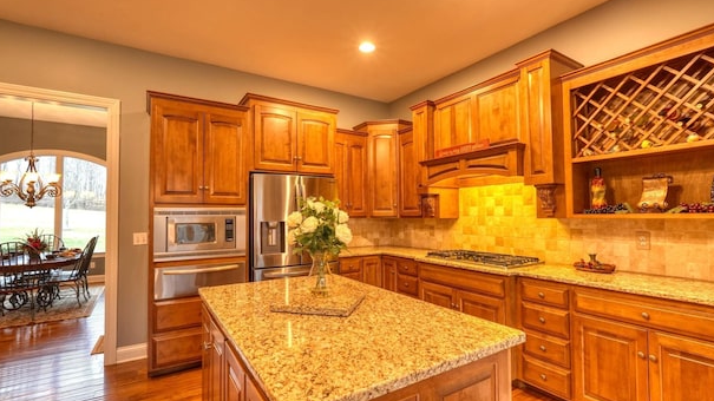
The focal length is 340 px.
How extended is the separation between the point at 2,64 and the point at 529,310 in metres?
4.57

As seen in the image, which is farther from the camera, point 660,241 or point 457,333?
point 660,241

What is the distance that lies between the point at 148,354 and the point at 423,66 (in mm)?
3779

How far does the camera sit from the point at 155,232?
9.38ft

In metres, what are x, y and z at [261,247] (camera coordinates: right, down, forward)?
(-0.91, 0.45, 3.28)

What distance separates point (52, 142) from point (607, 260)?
8.18 m

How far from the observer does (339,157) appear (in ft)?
13.7

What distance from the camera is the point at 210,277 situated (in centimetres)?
304

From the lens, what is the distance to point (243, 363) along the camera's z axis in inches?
45.4

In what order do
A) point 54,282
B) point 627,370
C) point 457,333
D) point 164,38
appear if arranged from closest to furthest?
point 457,333, point 627,370, point 164,38, point 54,282

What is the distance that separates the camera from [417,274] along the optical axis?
3448mm

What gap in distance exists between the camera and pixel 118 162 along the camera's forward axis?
3181mm

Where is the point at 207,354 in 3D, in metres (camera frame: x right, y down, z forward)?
(-0.76, 0.78, 1.75)

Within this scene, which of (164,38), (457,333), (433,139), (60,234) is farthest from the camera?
(60,234)

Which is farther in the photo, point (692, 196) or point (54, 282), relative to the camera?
point (54, 282)

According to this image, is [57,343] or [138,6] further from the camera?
[57,343]

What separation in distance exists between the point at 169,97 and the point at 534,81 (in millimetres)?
3018

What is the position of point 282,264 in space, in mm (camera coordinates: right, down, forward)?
(-727, 630, 3363)

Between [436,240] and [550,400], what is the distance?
6.54 feet

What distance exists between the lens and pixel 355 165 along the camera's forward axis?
4.28 meters

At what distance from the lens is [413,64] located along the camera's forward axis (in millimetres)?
3688

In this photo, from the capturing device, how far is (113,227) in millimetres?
3115

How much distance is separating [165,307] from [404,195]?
106 inches
